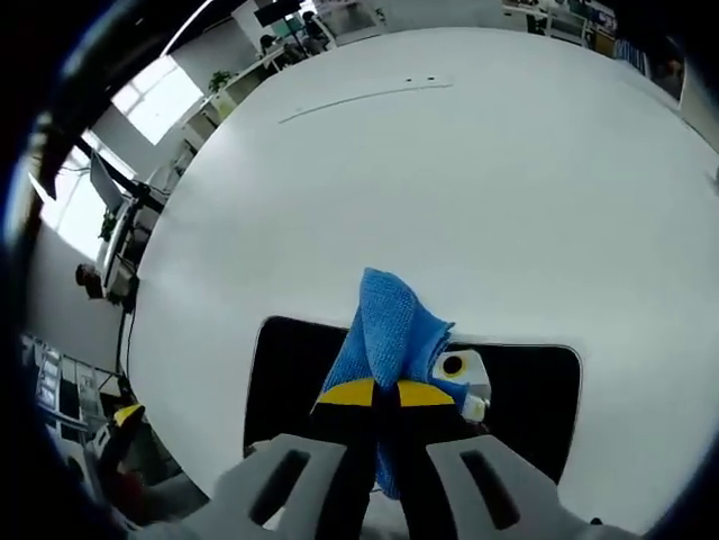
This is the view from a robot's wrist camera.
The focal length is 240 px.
What's the straight distance from the spot at (451, 228) over to the spot at (356, 145) in cm? A rough figure will do. Say it as you would aloud.
fifteen centimetres
What's the straight distance from the spot at (236, 222) over to the spot at (306, 122) in cm? A rough figure will do. Say it as you would aloud.
nineteen centimetres
What's the straight distance from the spot at (309, 324) over to the spot at (387, 334) in cm? A rough figure will do. Say it as you would aloud.
seven centimetres
From this vantage point, how far off is the spot at (236, 222) in cm? A rough figure will do. Say it as you would aloud.
twenty-five centimetres
For my depth test, please say which of the spot at (451, 228) and the spot at (306, 122) is the farther object.
the spot at (306, 122)
